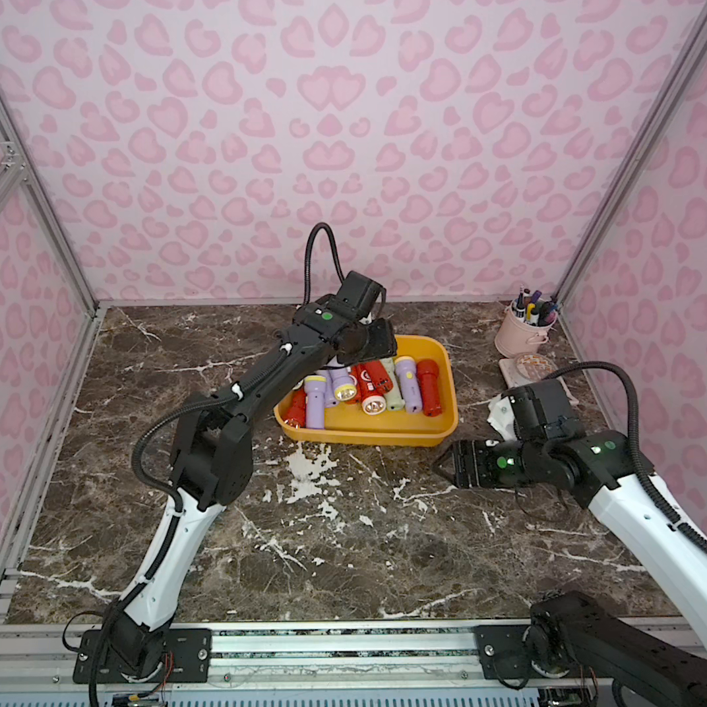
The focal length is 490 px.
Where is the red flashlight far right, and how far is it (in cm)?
(429, 370), 104.7 cm
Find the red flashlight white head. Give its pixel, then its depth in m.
(374, 402), 1.004 m
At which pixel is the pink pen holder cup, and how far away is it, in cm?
(516, 338), 105.4 cm
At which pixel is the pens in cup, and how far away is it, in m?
(530, 307), 1.023 m
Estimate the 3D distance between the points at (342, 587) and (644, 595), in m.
0.491
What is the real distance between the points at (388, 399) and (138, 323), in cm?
62.1
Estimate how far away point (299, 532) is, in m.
0.871
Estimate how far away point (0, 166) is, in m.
0.917
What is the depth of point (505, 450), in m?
0.663
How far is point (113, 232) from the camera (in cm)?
110.9
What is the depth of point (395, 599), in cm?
80.4
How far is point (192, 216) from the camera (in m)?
1.087
